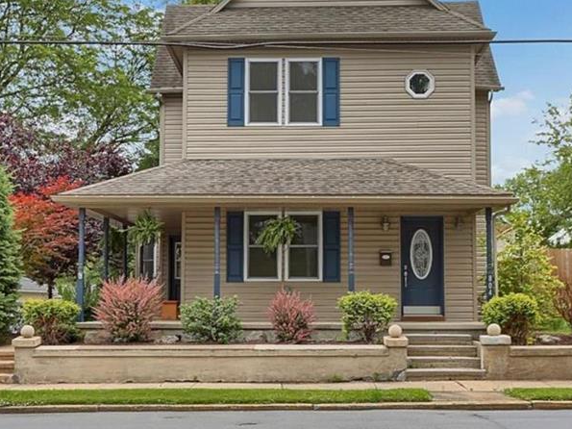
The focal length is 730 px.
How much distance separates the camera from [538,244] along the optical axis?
1630cm

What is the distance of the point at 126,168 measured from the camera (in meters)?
27.6

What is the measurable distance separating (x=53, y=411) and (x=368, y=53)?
10.2m

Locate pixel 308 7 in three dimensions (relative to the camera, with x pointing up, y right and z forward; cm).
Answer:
(482, 52, 1708)

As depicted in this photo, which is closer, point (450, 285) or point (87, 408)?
point (87, 408)

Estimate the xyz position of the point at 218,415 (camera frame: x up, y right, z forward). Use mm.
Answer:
(-2709, -909, 9884)

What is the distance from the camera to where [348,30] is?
1618cm

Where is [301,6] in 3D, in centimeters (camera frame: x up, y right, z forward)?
(485, 36, 1711)

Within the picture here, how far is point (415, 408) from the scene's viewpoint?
33.6 feet

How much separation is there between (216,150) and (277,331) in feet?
16.1

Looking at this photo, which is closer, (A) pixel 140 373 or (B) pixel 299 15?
(A) pixel 140 373

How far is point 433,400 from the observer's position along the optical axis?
1045cm

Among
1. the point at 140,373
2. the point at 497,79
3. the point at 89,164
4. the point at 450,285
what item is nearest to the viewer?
the point at 140,373

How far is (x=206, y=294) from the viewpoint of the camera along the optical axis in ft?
51.5

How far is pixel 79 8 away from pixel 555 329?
835 inches

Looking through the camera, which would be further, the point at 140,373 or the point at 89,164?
the point at 89,164

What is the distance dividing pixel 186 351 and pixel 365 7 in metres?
9.16

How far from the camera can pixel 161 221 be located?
53.8ft

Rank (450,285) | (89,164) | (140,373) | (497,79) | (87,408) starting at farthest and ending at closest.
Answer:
(89,164) → (497,79) → (450,285) → (140,373) → (87,408)

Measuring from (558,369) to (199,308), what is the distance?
6.41 meters

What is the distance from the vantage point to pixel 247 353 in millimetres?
12408

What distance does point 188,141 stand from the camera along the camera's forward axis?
16.6 m

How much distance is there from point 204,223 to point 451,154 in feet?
18.6
